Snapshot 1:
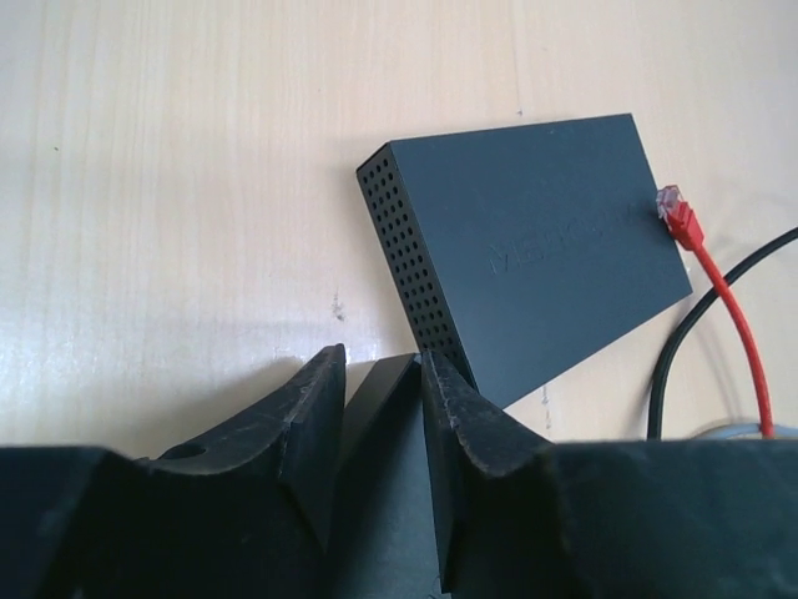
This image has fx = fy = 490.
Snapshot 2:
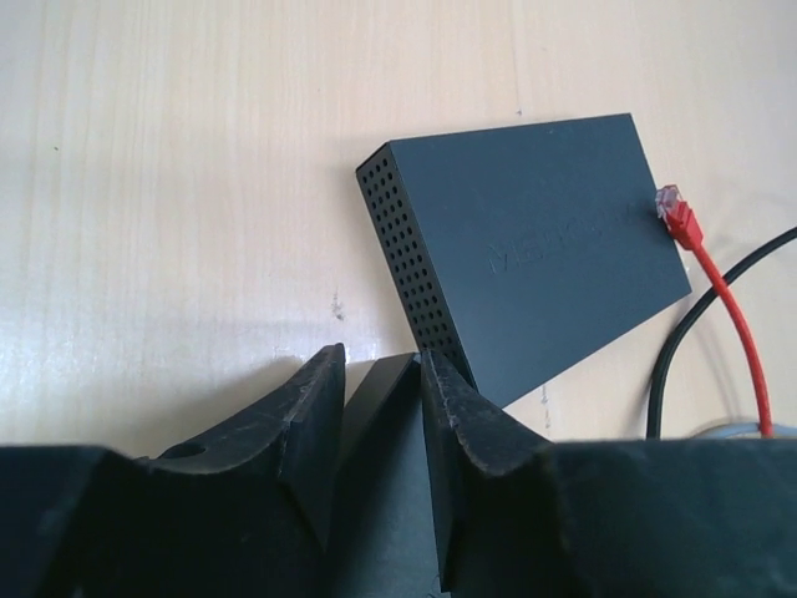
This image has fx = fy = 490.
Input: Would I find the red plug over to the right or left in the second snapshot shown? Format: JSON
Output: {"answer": "right"}
